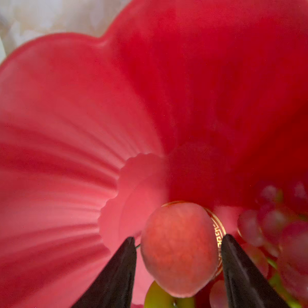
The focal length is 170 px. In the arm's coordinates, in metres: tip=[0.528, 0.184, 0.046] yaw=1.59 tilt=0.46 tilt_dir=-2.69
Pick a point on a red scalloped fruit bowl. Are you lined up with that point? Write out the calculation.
Red scalloped fruit bowl: at (59, 106)
Where the gripper would land: (176, 245)
Error right in the picture ≈ -0.060 m
Error up in the picture ≈ 0.069 m
Picture right, in the arm's axes = (cos(yaw), sin(yaw)) = (cos(1.59), sin(1.59)) = (-0.019, 1.000)
Picture up, in the arm's axes = (-sin(yaw), cos(yaw)) = (-1.000, -0.019)
Move = error right · picture right + error up · picture up = -0.060 · (-0.019, 1.000) + 0.069 · (-1.000, -0.019) = (-0.068, -0.061) m
Target = tip + move = (0.528, 0.184) + (-0.068, -0.061) = (0.460, 0.123) m
Distance to move = √((-0.068)² + (-0.061)²) = 0.091 m
Lined up (within 0.02 m)? 0.091 ≥ 0.02, so no
